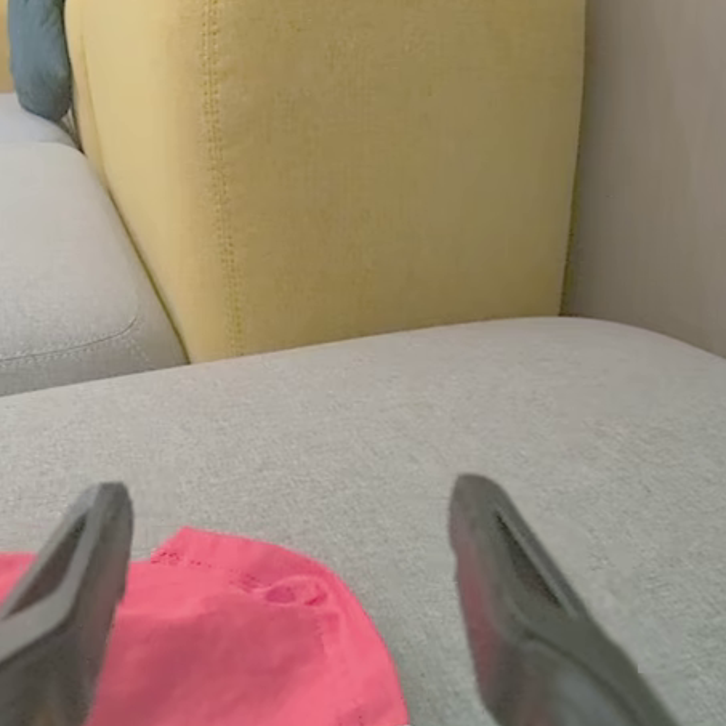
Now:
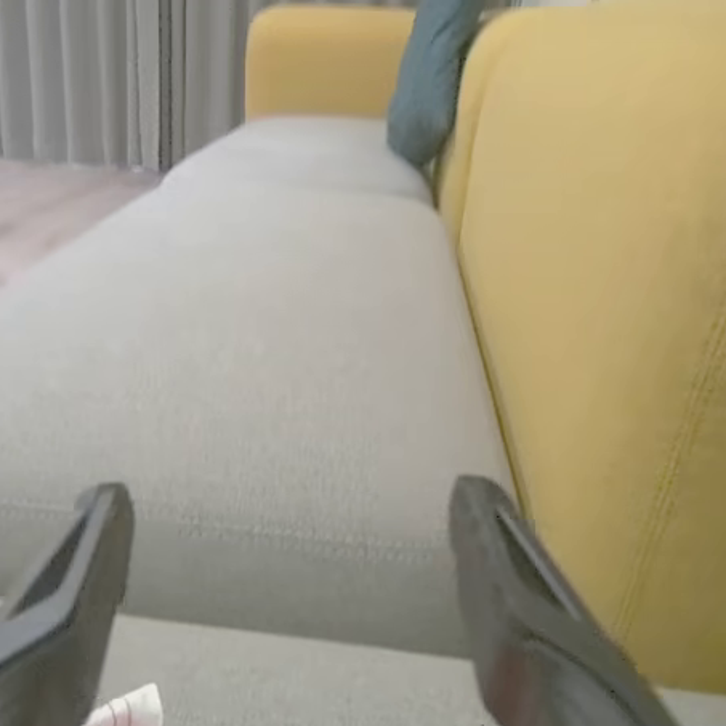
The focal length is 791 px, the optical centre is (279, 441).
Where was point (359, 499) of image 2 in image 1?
[20, 323]
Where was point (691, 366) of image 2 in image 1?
[203, 126]
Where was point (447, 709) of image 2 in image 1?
[86, 383]
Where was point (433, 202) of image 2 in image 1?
[75, 144]
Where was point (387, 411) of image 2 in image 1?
[36, 268]
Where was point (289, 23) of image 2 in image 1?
out of view
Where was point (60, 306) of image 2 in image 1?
out of view
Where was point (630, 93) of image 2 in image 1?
out of view
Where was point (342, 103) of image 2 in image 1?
out of view
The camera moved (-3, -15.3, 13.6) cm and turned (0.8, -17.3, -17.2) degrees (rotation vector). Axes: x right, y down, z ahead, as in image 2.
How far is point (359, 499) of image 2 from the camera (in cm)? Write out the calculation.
Match in image 1: (20, 323)
Lens distortion: small
With the camera's turn undone = (20, 323) rotated by (-0.8, 17.3, 17.2) degrees = (306, 306)
Parallax in y = 306 - 499 = -193 px
Pixels from centre = 306 - 441 = -135 px
Depth = (focal length × move down - pixels from centre × move ahead) / parallax = (791 × (-15.3) - (-135) × 13.6) / (-193) = (-12102.3 - (-1836)) / (-193) = -10266.3 / (-193) = 53.2 cm
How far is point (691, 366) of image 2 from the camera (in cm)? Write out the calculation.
Match in image 1: (203, 126)
Lens distortion: small
With the camera's turn undone = (203, 126) rotated by (-0.8, 17.3, 17.2) degrees = (540, 156)
Parallax in y = 156 - 366 = -210 px
Pixels from centre = 156 - 441 = -285 px
Depth = (focal length × move down - pixels from centre × move ahead) / parallax = (791 × (-15.3) - (-285) × 13.6) / (-210) = (-12102.3 - (-3876)) / (-210) = -8226.3 / (-210) = 39.2 cm
